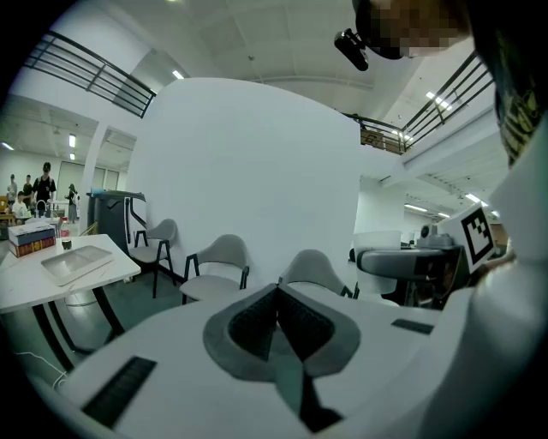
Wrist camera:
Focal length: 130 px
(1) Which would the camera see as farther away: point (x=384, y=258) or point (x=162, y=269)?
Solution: point (x=162, y=269)
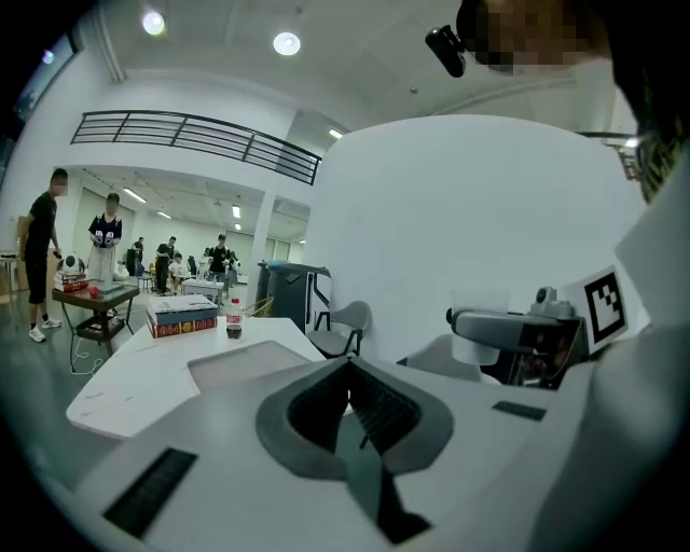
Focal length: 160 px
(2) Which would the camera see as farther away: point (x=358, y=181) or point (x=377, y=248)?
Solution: point (x=358, y=181)
